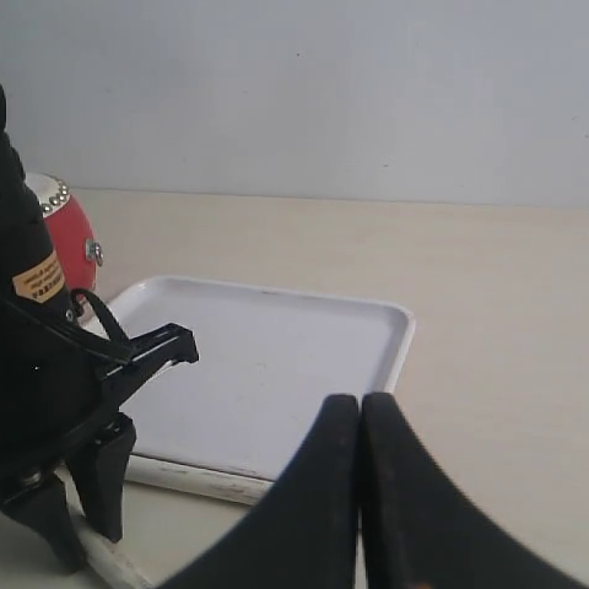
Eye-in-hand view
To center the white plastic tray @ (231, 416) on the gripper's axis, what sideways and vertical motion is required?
8.0 cm left, 15.8 cm down
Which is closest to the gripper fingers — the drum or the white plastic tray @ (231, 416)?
the white plastic tray
